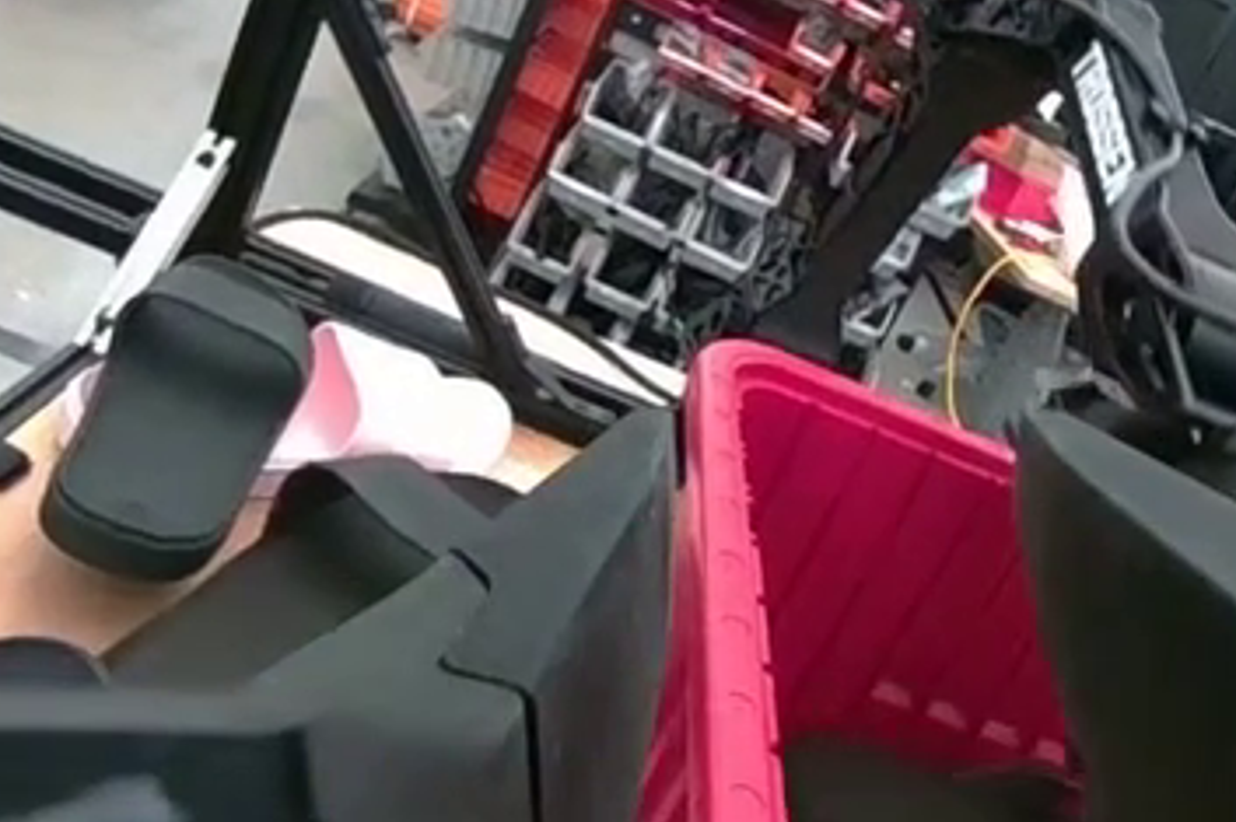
1. Tell me the width of the black thong slide at <204, 376> in the real world.
The black thong slide at <204, 376> is roughly 0.085 m across.
